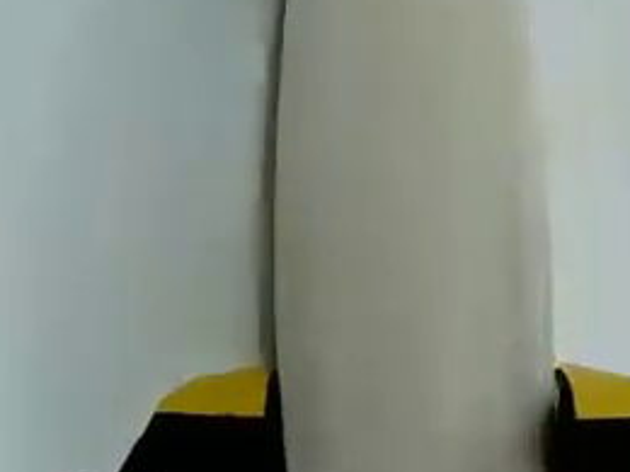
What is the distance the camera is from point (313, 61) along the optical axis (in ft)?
0.370

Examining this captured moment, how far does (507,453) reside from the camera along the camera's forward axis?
0.299 ft

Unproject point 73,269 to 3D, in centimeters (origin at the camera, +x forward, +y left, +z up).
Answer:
(13.2, 6.7, -1.2)

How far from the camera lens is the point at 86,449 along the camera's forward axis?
12.7 cm

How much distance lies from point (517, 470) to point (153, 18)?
0.152 metres

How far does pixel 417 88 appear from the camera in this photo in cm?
10.5

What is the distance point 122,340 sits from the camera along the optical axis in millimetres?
131

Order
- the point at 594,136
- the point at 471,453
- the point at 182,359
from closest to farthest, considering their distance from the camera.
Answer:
the point at 471,453 < the point at 182,359 < the point at 594,136

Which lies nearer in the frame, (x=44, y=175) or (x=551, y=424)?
(x=551, y=424)

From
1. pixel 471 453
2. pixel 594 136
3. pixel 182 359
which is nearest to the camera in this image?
pixel 471 453

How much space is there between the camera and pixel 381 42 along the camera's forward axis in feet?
0.352

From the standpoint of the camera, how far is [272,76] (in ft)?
0.470

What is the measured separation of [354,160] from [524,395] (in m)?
0.060

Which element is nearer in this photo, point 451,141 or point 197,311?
point 451,141

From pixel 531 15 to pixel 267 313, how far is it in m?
0.134

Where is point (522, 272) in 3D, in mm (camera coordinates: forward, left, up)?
(98, -42, -8)

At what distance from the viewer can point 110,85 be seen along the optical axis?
0.137m

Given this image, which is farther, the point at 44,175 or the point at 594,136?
the point at 594,136

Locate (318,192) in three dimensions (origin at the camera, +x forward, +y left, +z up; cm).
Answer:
(10.8, -0.1, 0.9)

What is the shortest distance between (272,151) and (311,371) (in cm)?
6.4

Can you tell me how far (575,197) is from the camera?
0.499 ft

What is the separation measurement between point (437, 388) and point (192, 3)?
126 mm

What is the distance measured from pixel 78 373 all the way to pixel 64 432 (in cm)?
1.9
